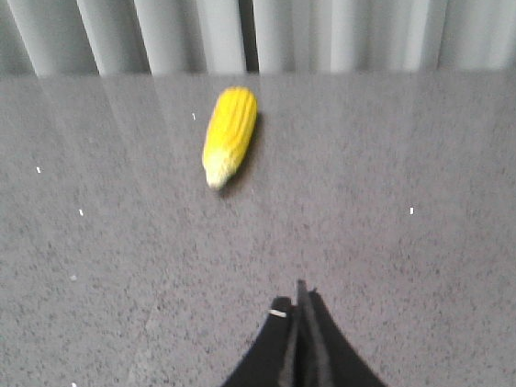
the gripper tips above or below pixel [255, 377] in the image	above
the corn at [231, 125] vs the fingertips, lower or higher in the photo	higher
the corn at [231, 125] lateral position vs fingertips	left by 0.07 m
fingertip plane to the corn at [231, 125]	0.41 m
